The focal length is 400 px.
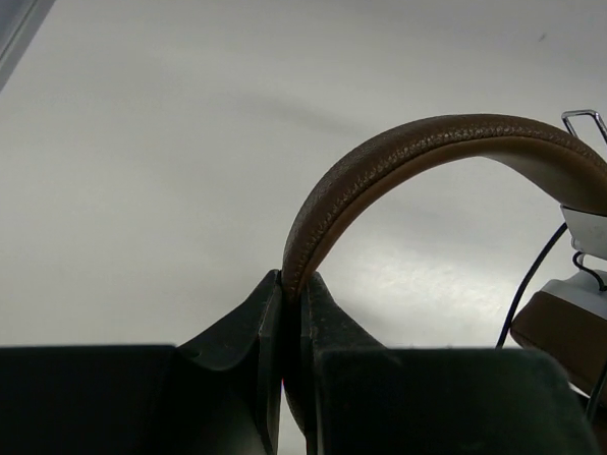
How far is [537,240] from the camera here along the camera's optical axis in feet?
1.176

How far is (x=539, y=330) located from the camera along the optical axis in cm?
16.9

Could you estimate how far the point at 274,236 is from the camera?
0.352m

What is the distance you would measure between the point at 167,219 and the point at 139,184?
0.143ft

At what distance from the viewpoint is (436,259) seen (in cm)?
35.0

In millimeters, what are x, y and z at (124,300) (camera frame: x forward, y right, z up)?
(332, -149, -61)

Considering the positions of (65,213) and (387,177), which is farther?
(65,213)

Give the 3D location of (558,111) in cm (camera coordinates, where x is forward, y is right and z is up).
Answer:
(40.1, 26.1, 11.9)

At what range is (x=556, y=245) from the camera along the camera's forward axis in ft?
1.173

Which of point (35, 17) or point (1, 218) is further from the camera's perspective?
point (35, 17)

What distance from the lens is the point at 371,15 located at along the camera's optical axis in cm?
42.9

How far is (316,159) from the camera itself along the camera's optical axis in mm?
376

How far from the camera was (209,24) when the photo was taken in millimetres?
419

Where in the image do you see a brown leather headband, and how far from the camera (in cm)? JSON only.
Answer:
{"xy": [429, 149], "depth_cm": 11.8}

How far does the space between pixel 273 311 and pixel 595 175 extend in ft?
0.386

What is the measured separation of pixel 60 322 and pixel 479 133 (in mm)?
342

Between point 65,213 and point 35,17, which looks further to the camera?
point 35,17

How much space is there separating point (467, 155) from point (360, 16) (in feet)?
1.206
